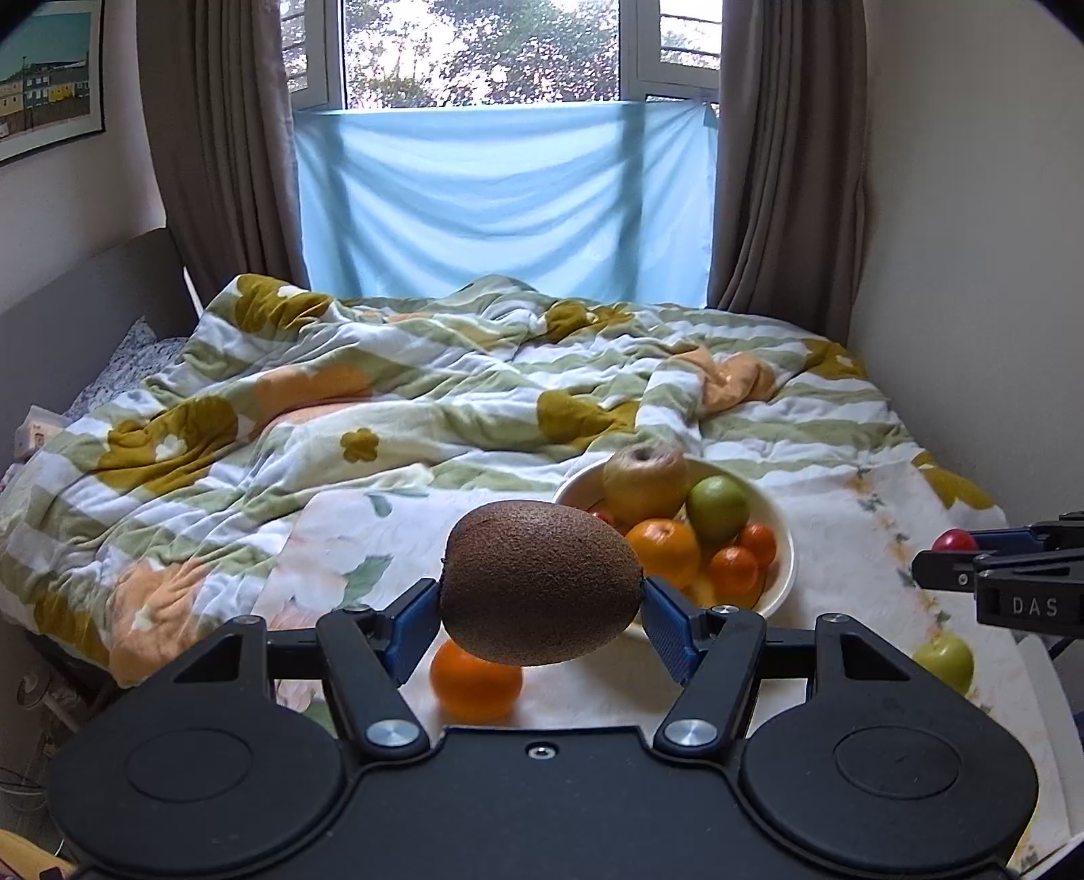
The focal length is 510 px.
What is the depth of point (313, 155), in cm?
121.4
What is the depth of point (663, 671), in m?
0.308
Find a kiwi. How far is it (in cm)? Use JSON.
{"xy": [540, 583], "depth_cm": 12.5}
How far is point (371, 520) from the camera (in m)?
0.426
